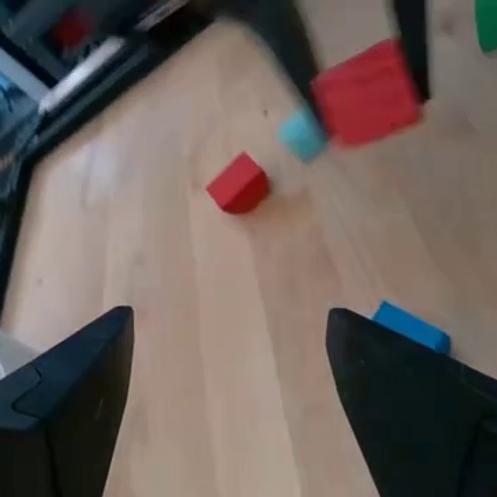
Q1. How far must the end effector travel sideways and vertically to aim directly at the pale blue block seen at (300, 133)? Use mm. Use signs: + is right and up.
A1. 58, 29

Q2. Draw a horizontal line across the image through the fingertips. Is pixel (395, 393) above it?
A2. no

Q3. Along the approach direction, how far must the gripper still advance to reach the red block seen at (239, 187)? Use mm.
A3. 199

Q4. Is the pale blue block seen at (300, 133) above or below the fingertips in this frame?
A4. above

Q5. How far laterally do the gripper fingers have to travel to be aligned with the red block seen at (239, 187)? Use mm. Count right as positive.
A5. 18

